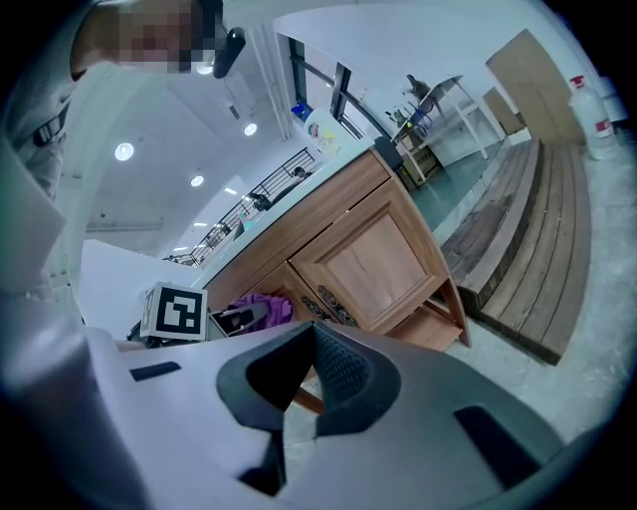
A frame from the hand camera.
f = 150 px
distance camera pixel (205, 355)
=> It's about 5.5 cm away.
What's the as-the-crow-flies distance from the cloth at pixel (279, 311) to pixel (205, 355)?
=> Looks like 23.6 cm.
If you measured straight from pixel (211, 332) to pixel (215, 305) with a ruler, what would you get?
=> roughly 18.4 cm
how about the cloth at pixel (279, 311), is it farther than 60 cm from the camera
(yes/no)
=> no
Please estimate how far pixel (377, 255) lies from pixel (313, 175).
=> About 20.7 cm, straight-line.
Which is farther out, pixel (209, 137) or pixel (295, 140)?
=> Pixel (295, 140).
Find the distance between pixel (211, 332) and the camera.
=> Close to 15.5 cm.
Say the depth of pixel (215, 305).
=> Somewhere near 30.5 cm.
